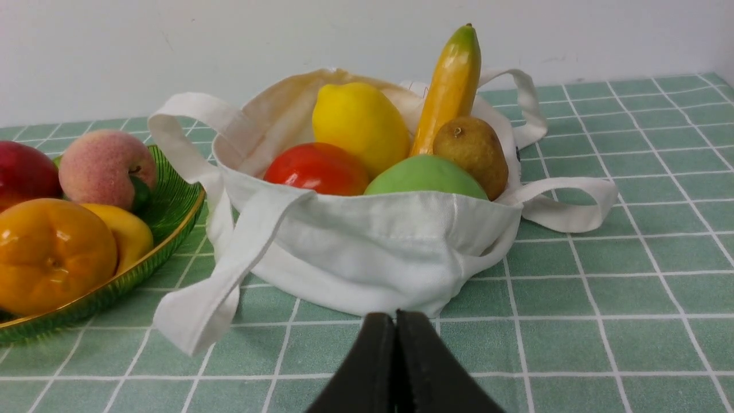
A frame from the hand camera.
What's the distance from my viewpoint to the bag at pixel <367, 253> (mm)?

284

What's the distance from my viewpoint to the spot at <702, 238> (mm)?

362

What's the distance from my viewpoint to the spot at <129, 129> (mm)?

624

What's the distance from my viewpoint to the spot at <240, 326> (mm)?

326

